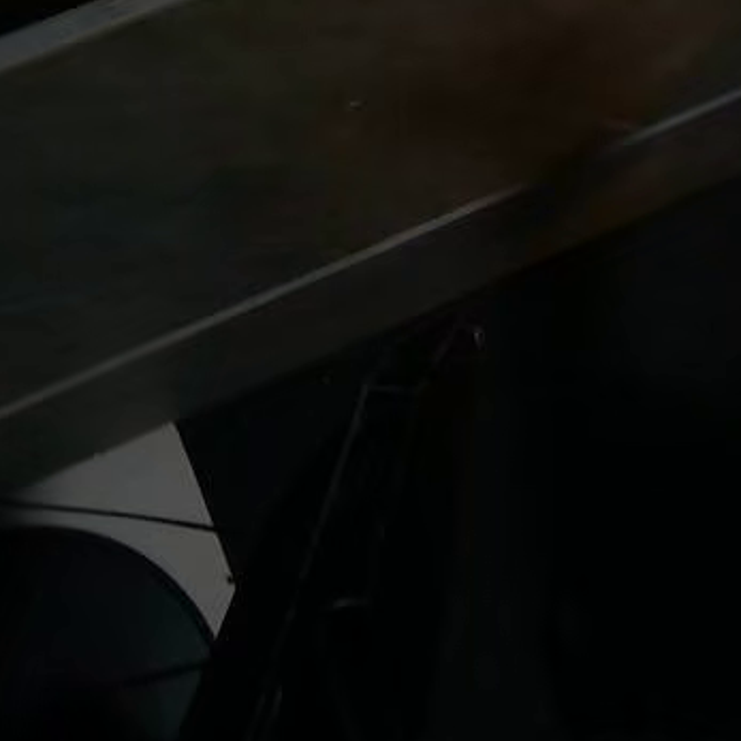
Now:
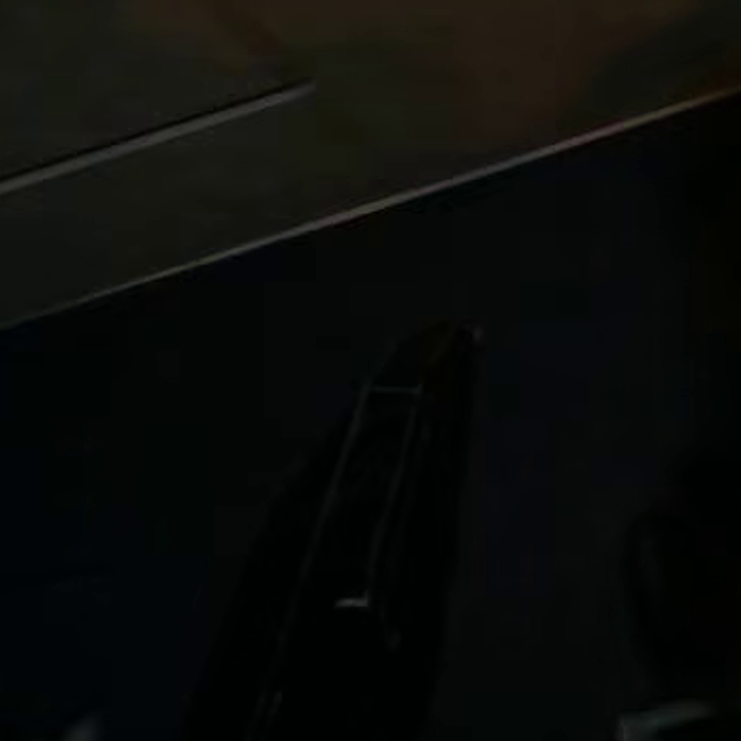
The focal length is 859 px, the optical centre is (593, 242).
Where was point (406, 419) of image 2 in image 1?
on the gripper
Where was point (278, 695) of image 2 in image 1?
on the gripper
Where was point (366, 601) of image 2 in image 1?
on the gripper
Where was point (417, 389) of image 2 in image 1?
on the gripper
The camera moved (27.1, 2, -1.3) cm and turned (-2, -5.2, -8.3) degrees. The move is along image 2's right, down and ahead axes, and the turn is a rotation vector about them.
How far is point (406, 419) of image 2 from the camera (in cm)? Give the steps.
In image 1: it moves with the camera, so can't triangulate
Estimated depth ≈ 8.5 cm
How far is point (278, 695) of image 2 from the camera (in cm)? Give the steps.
In image 1: it moves with the camera, so can't triangulate
Estimated depth ≈ 6.4 cm
